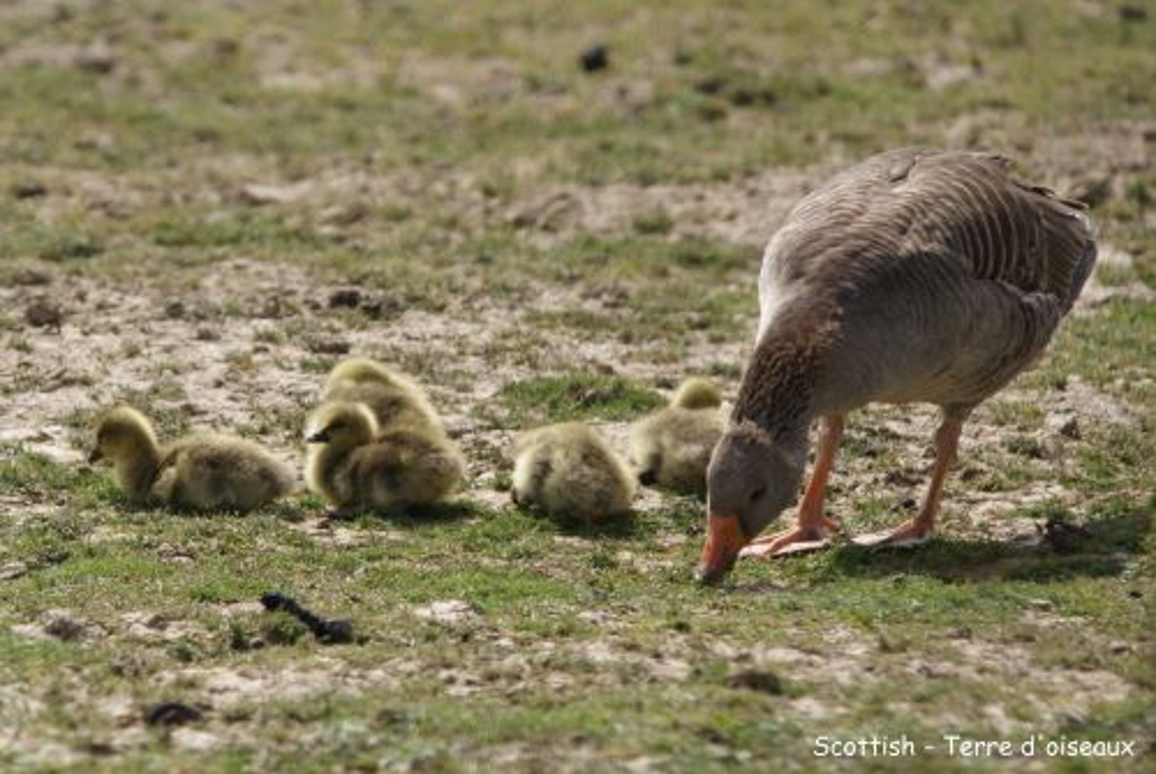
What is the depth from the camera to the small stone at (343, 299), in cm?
1443.8
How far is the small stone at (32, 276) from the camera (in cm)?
1470.3
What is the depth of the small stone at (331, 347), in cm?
1345.3
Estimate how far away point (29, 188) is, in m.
17.06
